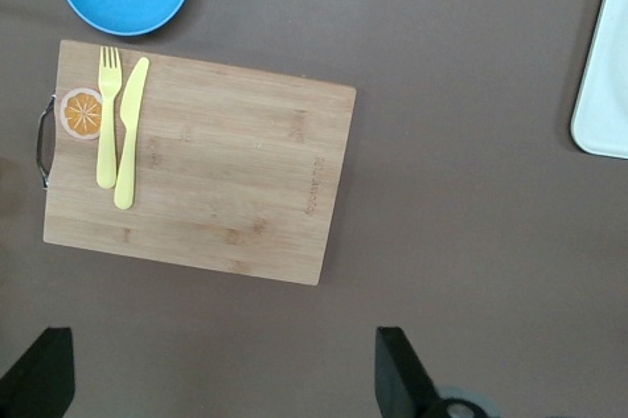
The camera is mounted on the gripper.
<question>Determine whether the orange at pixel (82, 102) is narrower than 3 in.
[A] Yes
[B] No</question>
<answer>[A]</answer>
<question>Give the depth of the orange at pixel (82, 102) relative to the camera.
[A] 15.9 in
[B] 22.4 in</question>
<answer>[B]</answer>
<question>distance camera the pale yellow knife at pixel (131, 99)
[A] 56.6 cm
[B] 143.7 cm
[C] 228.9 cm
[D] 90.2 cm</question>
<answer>[A]</answer>
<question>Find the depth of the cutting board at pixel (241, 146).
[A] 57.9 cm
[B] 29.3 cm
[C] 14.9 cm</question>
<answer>[A]</answer>
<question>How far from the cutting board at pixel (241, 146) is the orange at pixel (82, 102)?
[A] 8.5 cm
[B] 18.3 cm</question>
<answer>[B]</answer>
